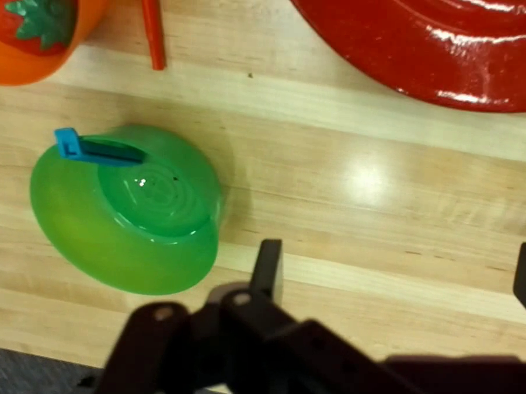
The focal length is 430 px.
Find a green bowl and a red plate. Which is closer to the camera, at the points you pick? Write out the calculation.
Green bowl: pixel (118, 251), depth ≈ 31.5 cm
Red plate: pixel (491, 82), depth ≈ 21.7 cm
Comparison: 21.7 < 31.5
Closer to the camera: red plate
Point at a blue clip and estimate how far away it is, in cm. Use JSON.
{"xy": [94, 152], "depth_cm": 24.5}
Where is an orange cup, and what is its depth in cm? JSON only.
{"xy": [7, 70], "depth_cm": 24.0}
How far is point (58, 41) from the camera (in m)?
0.23
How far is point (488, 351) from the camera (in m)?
0.36
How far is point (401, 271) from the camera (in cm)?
32.4
